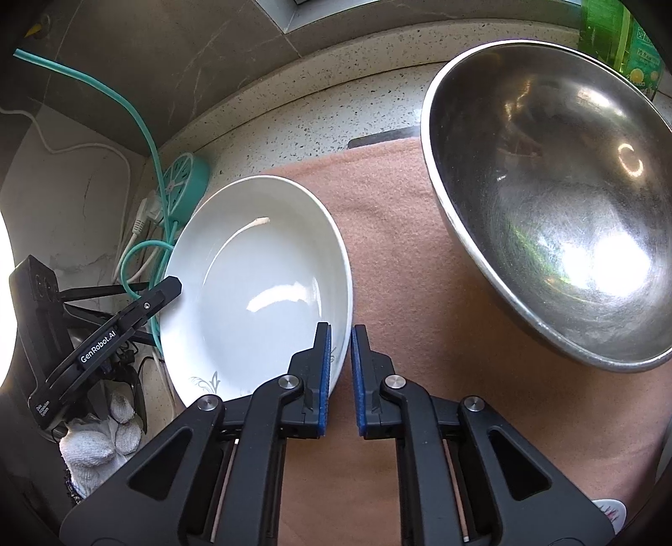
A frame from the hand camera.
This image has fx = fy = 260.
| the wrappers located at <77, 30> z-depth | Not in view. |
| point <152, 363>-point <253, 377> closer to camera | Point <253, 377>. |
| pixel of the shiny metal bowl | <558, 219> |
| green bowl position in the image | Not in frame. |
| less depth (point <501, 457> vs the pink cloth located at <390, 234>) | Point <501, 457>. |
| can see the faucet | False. |
